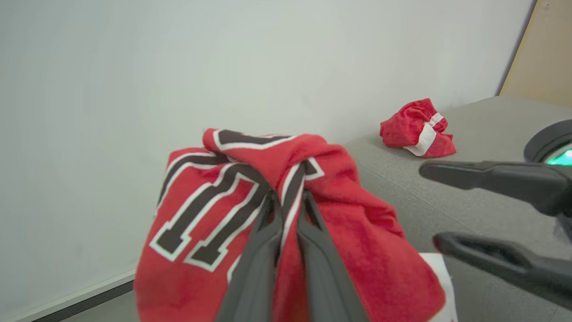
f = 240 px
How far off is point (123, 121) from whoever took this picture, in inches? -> 18.7in
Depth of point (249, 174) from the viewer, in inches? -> 4.3in
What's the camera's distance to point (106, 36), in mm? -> 411mm
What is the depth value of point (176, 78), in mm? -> 497mm
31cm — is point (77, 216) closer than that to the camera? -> no
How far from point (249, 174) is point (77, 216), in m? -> 0.597m
